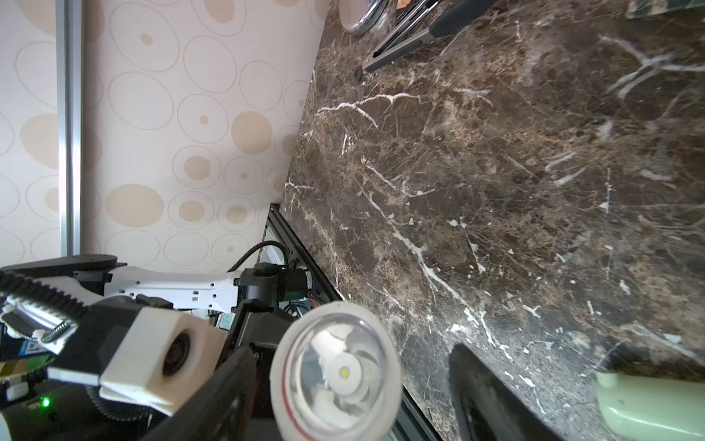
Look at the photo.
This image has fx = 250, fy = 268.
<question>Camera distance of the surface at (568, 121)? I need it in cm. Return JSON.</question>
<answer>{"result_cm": 22.2}</answer>
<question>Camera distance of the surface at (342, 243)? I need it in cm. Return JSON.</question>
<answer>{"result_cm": 47.1}</answer>
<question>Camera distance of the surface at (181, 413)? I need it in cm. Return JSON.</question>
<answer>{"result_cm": 6.3}</answer>
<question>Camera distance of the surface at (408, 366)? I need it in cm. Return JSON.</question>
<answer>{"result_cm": 33.8}</answer>
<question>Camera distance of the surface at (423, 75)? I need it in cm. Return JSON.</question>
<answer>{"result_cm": 35.0}</answer>
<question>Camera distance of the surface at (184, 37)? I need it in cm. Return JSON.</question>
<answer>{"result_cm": 50.7}</answer>
